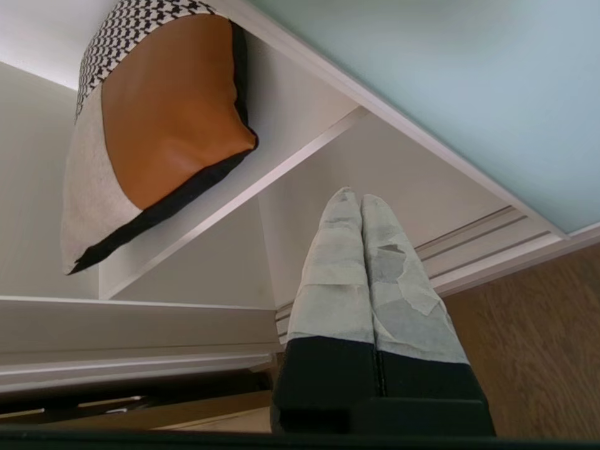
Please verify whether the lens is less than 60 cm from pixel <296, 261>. Nope
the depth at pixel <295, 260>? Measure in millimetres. Approximately 1065 mm.
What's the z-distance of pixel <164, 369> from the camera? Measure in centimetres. The camera is 88.9 cm from pixel <164, 369>.
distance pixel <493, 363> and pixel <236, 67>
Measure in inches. ~27.8 in
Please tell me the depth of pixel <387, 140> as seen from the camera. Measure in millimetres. Close to 934 mm.
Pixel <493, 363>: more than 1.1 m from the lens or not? Nope
